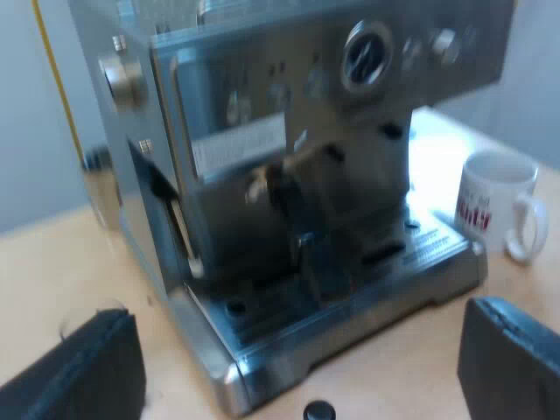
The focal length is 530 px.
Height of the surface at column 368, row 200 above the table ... 68 millimeters
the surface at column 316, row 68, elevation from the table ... 288 millimeters
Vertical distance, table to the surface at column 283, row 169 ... 204 millimeters
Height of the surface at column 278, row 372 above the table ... 34 millimeters
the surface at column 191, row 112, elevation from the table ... 283 millimeters
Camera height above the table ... 419 millimeters
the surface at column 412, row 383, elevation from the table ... 0 millimeters
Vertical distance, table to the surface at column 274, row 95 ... 279 millimeters
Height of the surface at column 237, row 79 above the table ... 295 millimeters
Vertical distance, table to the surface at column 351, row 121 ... 241 millimeters
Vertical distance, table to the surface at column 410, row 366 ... 0 millimeters
